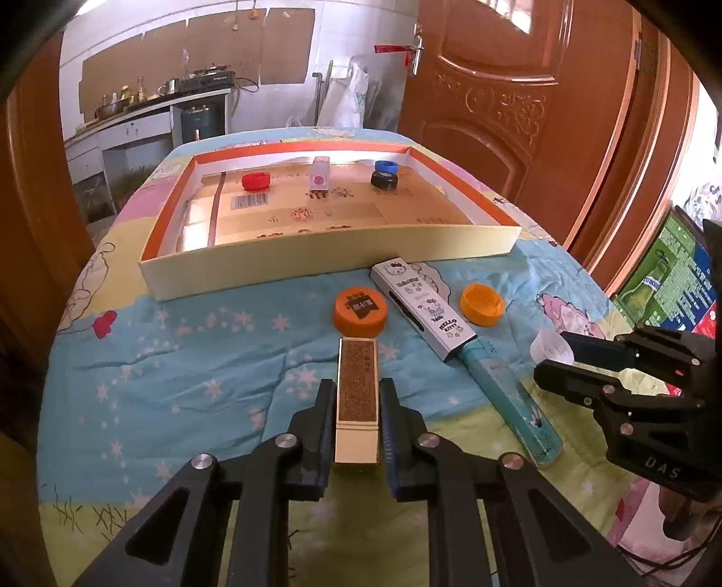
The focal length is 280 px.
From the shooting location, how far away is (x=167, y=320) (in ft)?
0.448

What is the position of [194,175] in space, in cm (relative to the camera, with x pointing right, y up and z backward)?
(-19.1, 16.3, -25.1)

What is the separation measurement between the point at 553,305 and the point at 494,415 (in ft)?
0.441

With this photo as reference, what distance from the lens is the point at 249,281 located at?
0.533 ft

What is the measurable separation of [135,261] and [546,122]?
77.3 centimetres

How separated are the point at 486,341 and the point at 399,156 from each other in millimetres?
317

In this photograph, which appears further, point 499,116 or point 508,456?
point 499,116

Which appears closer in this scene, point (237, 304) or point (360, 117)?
point (237, 304)

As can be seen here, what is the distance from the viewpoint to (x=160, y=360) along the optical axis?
11.9 cm

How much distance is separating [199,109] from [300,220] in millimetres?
1644

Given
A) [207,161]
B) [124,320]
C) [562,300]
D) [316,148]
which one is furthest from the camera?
[316,148]

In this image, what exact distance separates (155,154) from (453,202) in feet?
6.412

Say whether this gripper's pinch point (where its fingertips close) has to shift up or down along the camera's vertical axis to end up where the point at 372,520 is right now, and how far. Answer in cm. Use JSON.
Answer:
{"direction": "down", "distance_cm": 4.8}

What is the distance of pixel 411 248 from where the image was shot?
18.9 cm

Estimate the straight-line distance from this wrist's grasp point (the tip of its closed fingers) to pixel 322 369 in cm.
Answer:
2.0

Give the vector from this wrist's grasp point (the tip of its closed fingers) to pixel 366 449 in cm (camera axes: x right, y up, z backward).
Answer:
(0.3, -1.7, 3.2)

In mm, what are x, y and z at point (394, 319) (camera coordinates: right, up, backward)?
(21, -2, -162)

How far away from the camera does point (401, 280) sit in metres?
0.172

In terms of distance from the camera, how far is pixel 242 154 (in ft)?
0.913

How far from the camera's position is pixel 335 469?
104mm

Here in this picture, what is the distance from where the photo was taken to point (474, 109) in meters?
0.594

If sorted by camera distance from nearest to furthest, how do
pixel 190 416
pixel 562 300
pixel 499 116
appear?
pixel 190 416
pixel 562 300
pixel 499 116

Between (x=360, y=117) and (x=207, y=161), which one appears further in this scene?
(x=360, y=117)

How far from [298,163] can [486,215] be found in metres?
0.235

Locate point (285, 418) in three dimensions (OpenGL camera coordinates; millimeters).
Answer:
(-33, -46, -115)

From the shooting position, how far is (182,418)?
103 millimetres

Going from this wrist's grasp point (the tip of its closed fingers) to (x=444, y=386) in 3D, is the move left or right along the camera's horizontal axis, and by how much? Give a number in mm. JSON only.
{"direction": "right", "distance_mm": 45}
